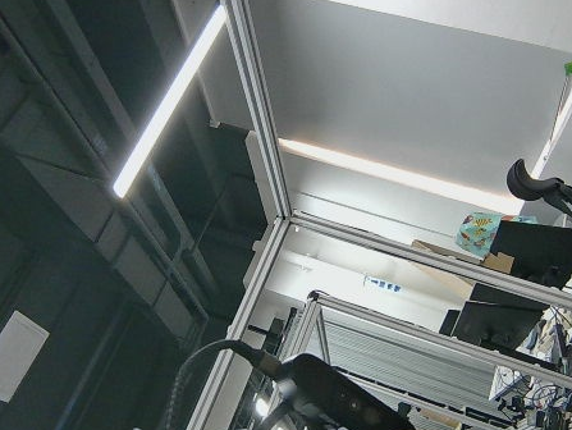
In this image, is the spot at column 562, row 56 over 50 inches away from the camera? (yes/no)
yes
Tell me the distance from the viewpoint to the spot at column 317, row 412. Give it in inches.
~14.6 inches
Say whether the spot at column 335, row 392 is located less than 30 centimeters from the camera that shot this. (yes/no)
no
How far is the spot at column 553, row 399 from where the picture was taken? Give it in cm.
~211.7 centimeters
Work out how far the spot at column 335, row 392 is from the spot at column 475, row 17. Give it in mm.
~3236 millimeters
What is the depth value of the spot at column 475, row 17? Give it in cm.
~320.2 centimeters
